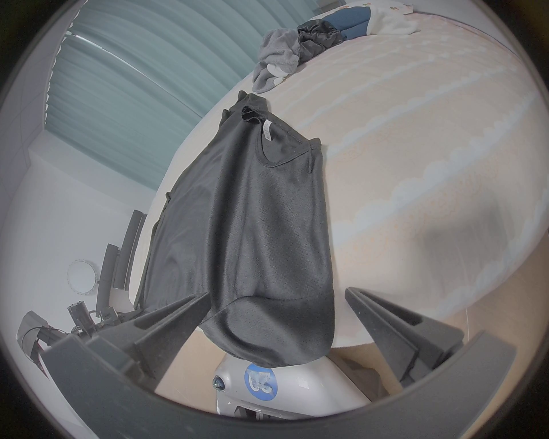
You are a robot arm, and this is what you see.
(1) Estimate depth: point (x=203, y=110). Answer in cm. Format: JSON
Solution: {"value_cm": 127.2}
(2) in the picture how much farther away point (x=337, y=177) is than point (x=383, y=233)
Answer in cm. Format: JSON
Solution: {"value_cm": 3.5}
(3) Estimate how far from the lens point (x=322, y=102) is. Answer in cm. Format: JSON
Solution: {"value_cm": 16.6}
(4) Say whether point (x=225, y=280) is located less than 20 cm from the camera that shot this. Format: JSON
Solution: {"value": true}
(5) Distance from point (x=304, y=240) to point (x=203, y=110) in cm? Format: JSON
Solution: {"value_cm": 184.2}
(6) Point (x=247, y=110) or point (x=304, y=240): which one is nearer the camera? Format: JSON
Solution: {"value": "point (x=304, y=240)"}
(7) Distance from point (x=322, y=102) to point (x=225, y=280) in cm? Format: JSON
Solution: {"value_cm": 25.5}
